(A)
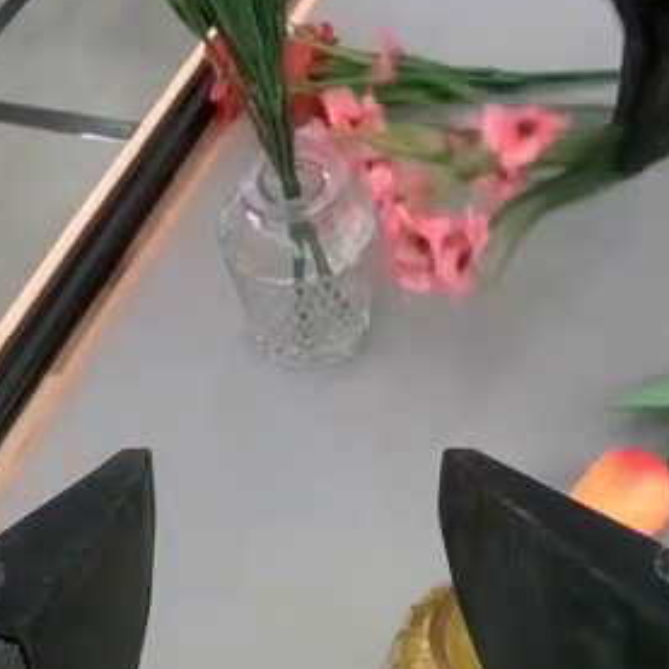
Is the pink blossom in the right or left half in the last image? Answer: Right
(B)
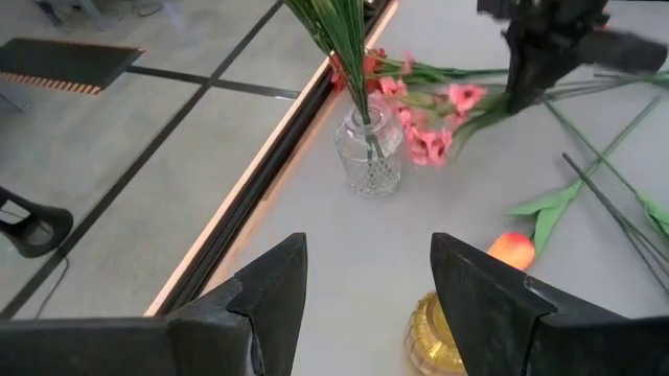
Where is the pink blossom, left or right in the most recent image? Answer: Right
